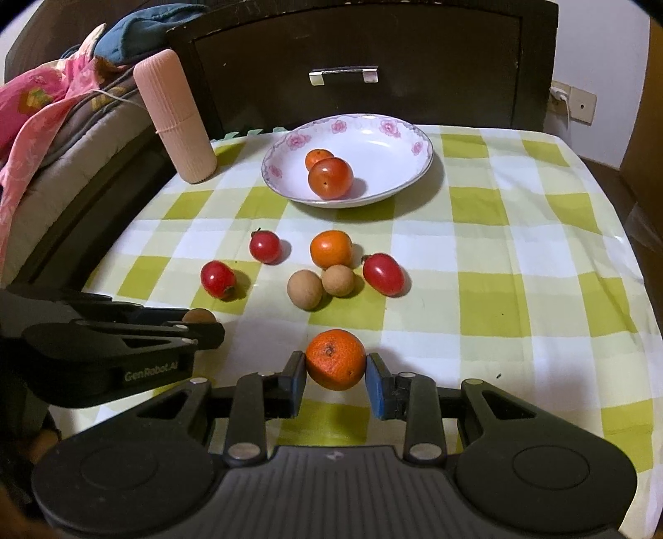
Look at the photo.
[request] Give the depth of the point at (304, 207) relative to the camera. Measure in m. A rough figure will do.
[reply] 0.31 m
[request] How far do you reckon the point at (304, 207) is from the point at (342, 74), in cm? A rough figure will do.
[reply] 20 cm
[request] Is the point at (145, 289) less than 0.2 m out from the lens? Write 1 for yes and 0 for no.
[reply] 0
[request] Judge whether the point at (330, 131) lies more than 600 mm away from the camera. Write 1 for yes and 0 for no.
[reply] 0
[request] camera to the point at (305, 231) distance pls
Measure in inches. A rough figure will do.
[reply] 11 in
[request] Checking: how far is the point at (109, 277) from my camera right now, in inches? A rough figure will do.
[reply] 12 in
